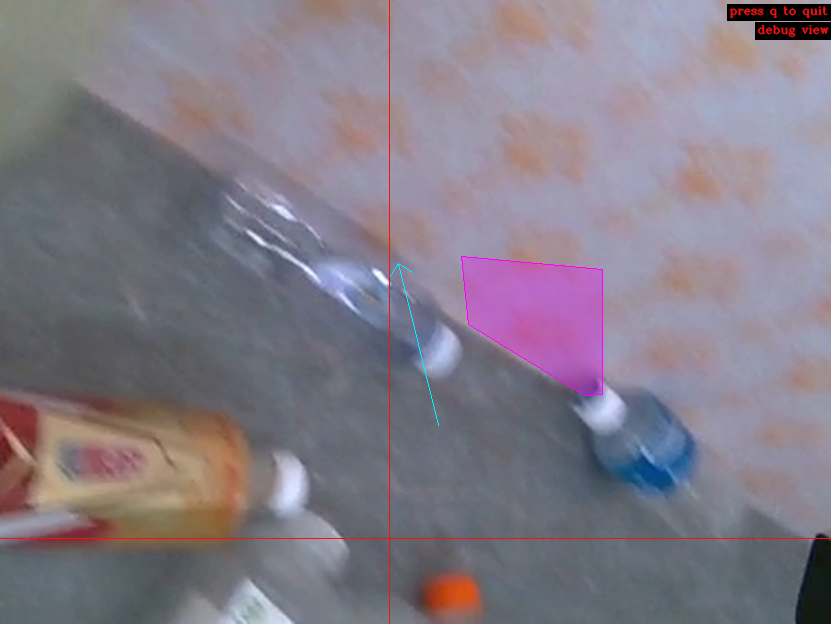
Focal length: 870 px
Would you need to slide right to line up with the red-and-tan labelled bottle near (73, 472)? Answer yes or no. No.
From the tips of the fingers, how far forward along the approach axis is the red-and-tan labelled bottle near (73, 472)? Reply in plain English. Approximately 20.7 cm.
